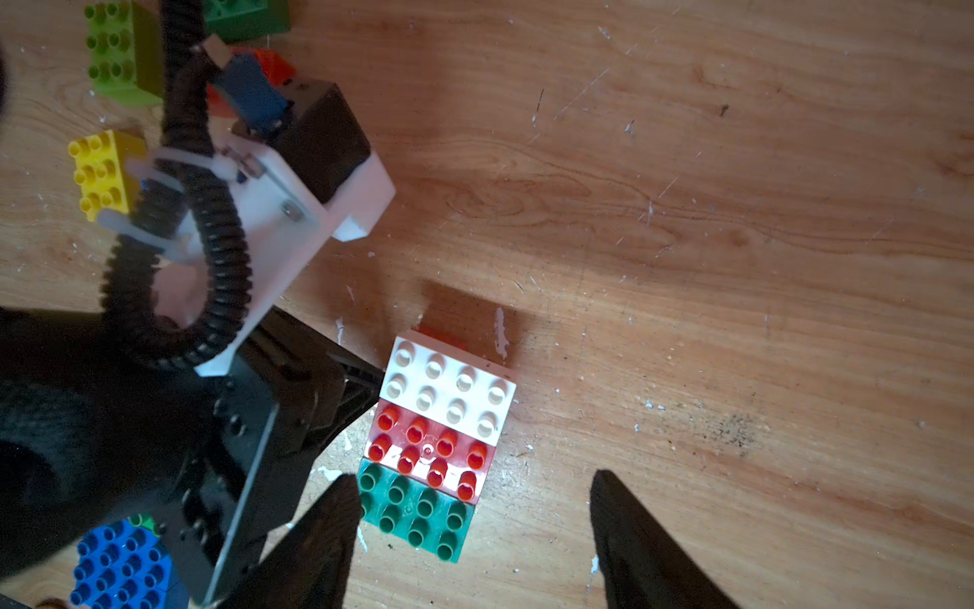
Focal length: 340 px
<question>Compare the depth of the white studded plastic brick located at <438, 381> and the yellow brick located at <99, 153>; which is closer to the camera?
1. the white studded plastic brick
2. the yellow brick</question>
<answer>1</answer>
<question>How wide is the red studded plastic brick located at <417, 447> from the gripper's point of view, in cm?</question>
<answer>2.9 cm</answer>
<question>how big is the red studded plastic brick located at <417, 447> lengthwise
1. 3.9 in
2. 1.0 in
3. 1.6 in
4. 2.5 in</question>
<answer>4</answer>
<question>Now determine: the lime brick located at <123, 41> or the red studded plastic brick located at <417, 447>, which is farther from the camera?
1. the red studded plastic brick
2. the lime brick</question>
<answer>2</answer>
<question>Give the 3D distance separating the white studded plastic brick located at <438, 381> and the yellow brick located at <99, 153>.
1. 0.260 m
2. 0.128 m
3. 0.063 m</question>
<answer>1</answer>
